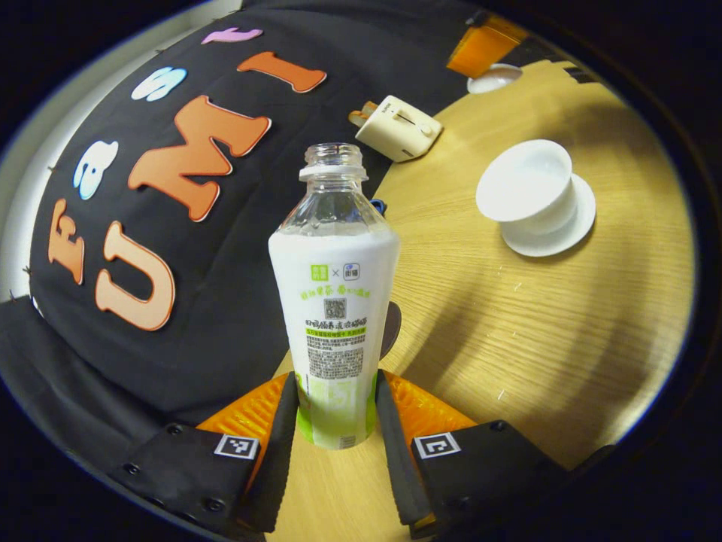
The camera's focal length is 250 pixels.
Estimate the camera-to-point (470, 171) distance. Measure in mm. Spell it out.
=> three hundred seven millimetres
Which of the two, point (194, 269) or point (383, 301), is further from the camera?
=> point (194, 269)
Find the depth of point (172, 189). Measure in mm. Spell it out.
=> four hundred forty millimetres
